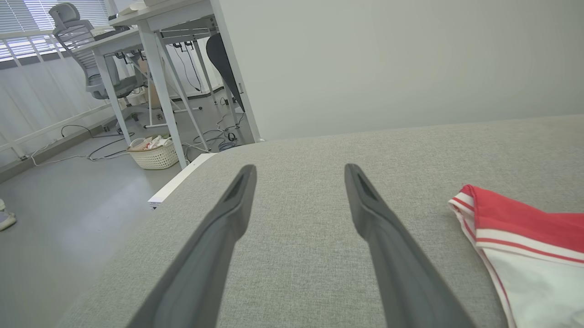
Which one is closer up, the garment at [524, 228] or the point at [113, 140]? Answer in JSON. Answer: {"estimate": "garment at [524, 228]"}
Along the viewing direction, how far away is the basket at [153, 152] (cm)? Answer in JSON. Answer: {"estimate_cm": 136.4}
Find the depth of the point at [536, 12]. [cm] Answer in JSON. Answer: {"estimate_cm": 46.7}
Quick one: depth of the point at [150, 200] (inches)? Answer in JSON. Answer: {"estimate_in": 31.5}
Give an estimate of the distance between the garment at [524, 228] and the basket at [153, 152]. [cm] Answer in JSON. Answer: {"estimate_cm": 159.3}
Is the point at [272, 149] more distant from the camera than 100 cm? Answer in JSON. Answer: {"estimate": false}
